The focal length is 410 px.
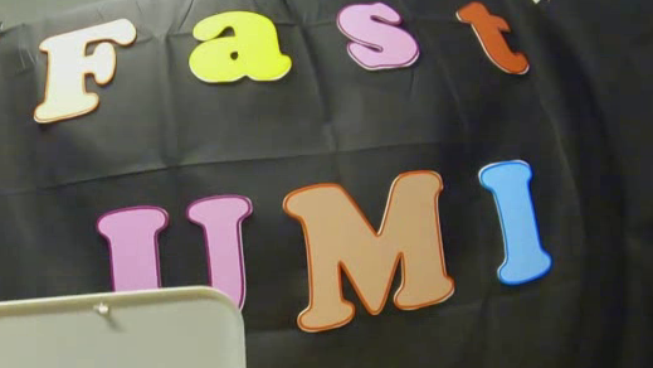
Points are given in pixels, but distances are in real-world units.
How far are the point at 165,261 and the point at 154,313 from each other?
0.561 metres

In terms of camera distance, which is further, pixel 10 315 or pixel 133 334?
pixel 133 334

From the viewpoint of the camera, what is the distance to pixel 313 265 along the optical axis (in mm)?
765

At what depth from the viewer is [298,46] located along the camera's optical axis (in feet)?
2.919

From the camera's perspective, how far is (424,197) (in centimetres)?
82.5

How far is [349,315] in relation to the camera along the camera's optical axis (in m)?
0.757

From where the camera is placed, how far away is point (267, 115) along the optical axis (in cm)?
82.9

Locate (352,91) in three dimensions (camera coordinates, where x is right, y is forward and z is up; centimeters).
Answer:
(7.2, 87.0, 22.5)

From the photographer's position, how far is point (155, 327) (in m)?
0.211

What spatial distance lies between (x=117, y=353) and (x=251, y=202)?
58.4cm

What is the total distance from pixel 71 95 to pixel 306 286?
2.356 ft

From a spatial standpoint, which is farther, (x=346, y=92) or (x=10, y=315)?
(x=346, y=92)

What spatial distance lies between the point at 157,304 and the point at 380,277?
617 mm

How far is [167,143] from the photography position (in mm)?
778

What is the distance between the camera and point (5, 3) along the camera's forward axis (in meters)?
1.500

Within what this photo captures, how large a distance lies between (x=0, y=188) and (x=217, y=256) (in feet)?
1.764

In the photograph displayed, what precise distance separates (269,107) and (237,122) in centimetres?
8.1

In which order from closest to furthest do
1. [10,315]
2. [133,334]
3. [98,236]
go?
[10,315] < [133,334] < [98,236]

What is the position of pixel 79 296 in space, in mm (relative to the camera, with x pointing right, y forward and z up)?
(-135, 184, -73)

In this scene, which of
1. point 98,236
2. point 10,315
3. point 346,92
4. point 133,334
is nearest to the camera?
point 10,315

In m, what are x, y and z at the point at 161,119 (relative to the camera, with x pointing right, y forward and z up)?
(-0.341, 0.791, 0.164)

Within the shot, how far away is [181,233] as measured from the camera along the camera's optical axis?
739 millimetres

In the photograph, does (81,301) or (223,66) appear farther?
(223,66)
